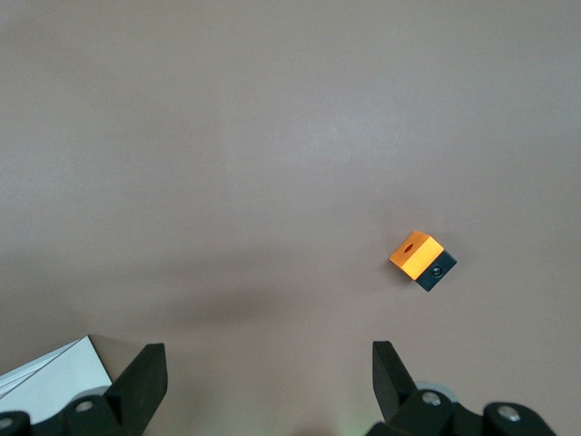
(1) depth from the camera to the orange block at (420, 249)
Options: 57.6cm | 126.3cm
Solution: 57.6cm
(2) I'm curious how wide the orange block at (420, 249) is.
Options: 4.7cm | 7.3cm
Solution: 7.3cm
